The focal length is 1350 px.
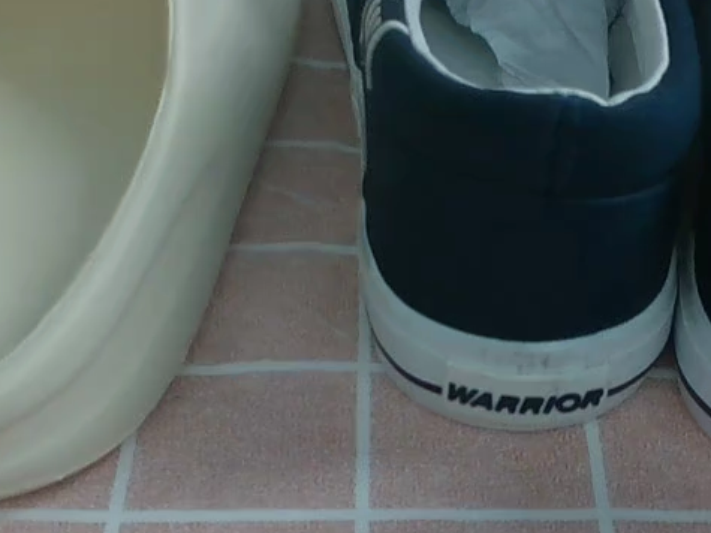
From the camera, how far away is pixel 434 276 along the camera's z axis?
266 mm

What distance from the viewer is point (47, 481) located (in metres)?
0.28

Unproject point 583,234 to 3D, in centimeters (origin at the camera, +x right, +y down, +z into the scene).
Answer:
(4.2, -0.6, 25.0)

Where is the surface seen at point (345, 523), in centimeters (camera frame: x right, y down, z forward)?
(-0.2, 5.3, 27.8)

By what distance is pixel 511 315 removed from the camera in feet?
0.87

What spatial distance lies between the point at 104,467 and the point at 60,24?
0.423 feet

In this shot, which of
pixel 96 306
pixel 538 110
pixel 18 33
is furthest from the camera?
pixel 18 33

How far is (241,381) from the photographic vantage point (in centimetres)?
30.6

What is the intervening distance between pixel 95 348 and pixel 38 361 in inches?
0.54

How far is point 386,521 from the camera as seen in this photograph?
27.7cm

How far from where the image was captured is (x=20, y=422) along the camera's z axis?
269 mm

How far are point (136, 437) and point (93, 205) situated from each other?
5.9 cm

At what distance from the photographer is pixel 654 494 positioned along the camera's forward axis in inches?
11.09

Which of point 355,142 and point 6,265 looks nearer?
point 6,265

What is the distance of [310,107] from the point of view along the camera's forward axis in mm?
379

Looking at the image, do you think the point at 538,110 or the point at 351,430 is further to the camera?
the point at 351,430

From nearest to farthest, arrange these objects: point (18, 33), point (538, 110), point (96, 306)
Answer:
1. point (538, 110)
2. point (96, 306)
3. point (18, 33)

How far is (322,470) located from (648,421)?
0.07 meters

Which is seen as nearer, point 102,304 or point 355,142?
point 102,304

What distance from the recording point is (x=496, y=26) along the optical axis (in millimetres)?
314

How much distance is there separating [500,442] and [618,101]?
0.292ft

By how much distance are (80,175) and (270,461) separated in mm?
88

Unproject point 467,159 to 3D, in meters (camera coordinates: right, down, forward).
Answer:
(0.020, -0.019, 0.244)
